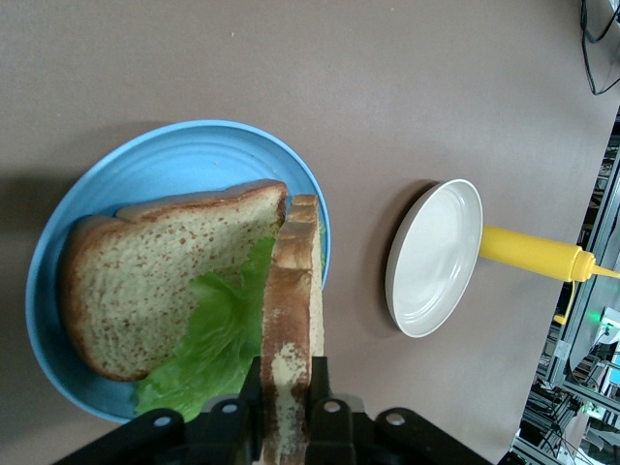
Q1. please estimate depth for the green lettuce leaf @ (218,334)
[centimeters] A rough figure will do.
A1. ~22 centimeters

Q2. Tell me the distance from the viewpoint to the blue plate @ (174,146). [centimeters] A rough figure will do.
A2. ~22 centimeters

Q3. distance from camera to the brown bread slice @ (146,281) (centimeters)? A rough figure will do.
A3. ~21 centimeters

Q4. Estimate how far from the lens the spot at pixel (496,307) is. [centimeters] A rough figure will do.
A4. ~72 centimeters

